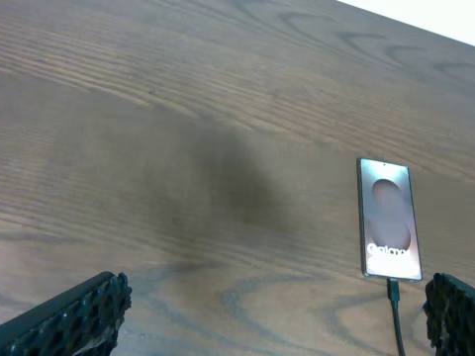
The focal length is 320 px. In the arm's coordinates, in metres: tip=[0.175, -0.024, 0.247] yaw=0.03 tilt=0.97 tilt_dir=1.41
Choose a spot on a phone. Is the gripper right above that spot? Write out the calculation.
Phone: at (390, 255)
Spot straight below the gripper: (206, 331)
Gap right in the picture ≈ 0.212 m
Gap up in the picture ≈ 0.089 m
Picture right, in the arm's axes = (cos(yaw), sin(yaw)) = (cos(0.03), sin(0.03)) = (1.000, 0.030)
Picture up, in the arm's axes = (-sin(yaw), cos(yaw)) = (-0.030, 1.000)
Move = gap right · picture right + gap up · picture up = 0.212 · (1.000, 0.030) + 0.089 · (-0.030, 1.000) = (0.209, 0.095) m
New position = tip + move = (0.175, -0.024) + (0.209, 0.095) = (0.384, 0.071) m
Distance to move = √(0.209² + 0.095²) = 0.230 m
Lined up (within 0.02 m)? 0.230 ≥ 0.02, so no
